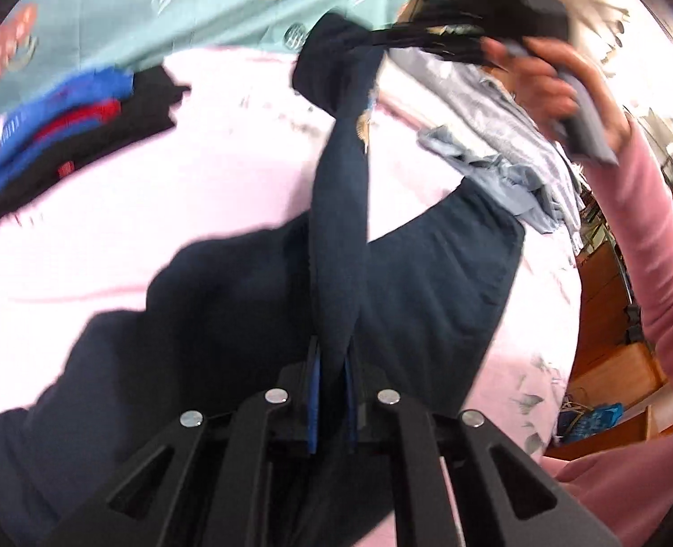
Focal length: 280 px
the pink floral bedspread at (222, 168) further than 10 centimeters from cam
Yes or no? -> Yes.
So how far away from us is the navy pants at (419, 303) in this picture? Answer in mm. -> Roughly 203 millimeters.
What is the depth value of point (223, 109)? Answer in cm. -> Roughly 32.5 centimeters.
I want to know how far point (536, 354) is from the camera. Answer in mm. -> Roughly 197 millimeters.
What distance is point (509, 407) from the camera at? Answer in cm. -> Roughly 16.0 centimeters.
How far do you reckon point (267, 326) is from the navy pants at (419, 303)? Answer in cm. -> Roughly 11.7 centimeters.
